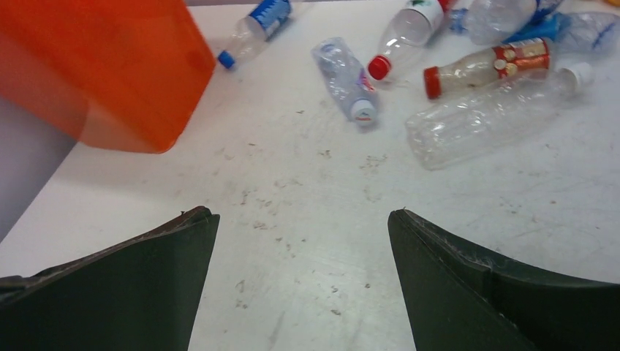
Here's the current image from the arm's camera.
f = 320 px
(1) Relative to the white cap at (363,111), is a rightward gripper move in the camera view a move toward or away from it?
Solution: toward
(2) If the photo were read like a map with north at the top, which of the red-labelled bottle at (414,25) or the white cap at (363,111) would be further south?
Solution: the white cap
